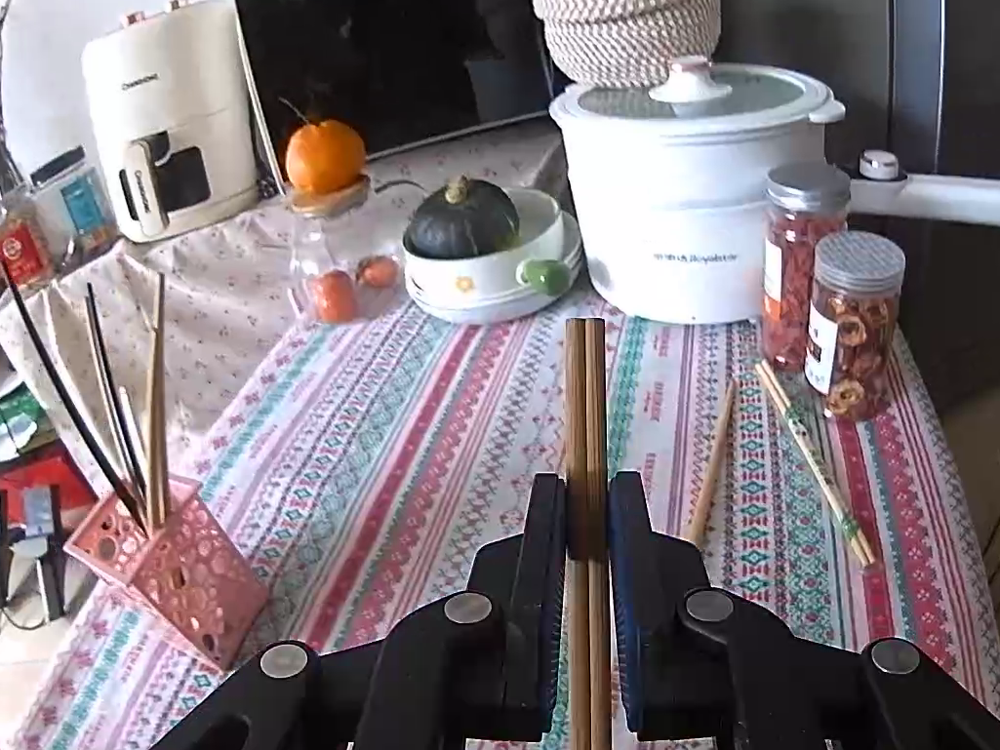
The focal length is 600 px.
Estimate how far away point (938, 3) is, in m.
0.422
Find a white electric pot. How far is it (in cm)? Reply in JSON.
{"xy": [670, 164], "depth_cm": 40.3}
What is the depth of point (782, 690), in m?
0.061
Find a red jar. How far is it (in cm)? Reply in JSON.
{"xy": [811, 195], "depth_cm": 36.1}
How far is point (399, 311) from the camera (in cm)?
58.1
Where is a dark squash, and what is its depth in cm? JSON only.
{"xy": [469, 217], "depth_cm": 51.1}
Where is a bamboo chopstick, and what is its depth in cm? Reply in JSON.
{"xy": [789, 415], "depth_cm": 39.5}
